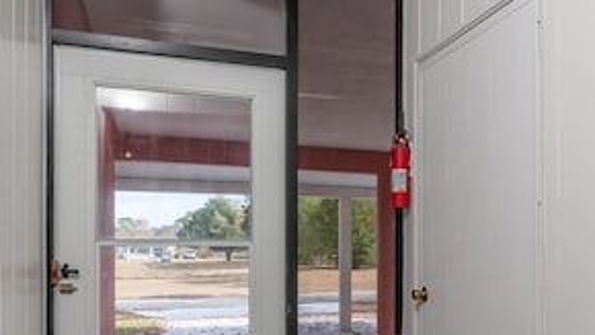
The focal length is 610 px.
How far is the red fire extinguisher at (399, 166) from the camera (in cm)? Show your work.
Opposite edges: (400, 132), (400, 209)
Physical size ≈ 36.2 cm
Size in the image = 209 - 132 = 77 px
Distance = focal length * physical size / size in the image = 610 * 36.2 / 77 = 286.8 cm
